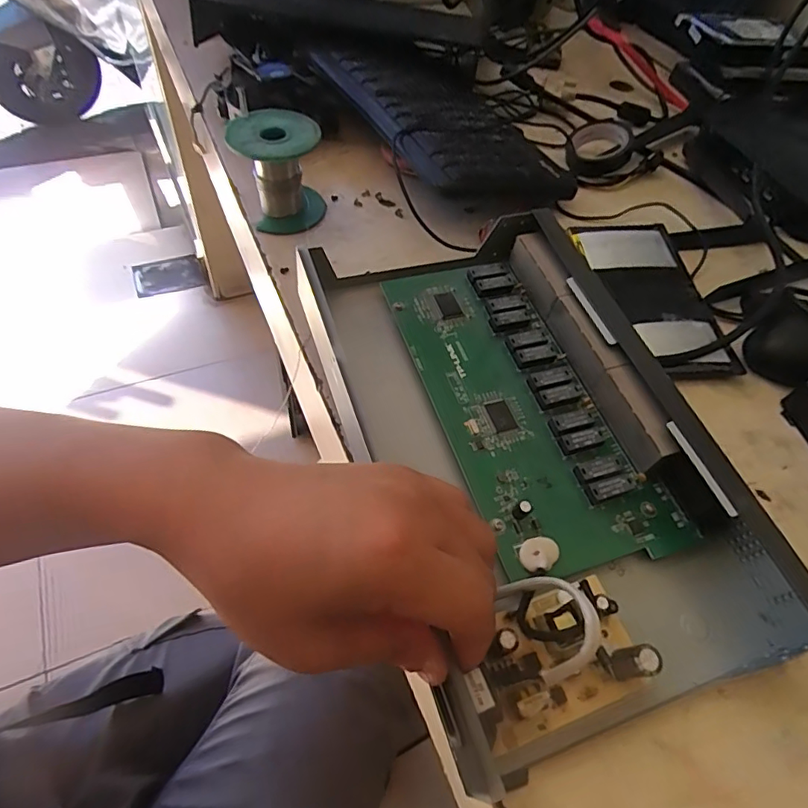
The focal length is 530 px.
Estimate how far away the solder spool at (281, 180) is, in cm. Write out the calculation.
Edges: (275, 108), (275, 235)
Real span ≈ 10.1 cm
Span in pixels = 235 - 108 = 127 px
Depth = focal length × real span / span in pixels = 530 × 10.1 / 127 = 42.1 cm
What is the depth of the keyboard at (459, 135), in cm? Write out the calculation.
Edges: (309, 53), (573, 197)
Real span ≈ 27.9 cm
Span in pixels = √((573 - 309)² + (197 - 53)²) = 301 px
Depth = focal length × real span / span in pixels = 530 × 27.9 / 301 = 49.1 cm
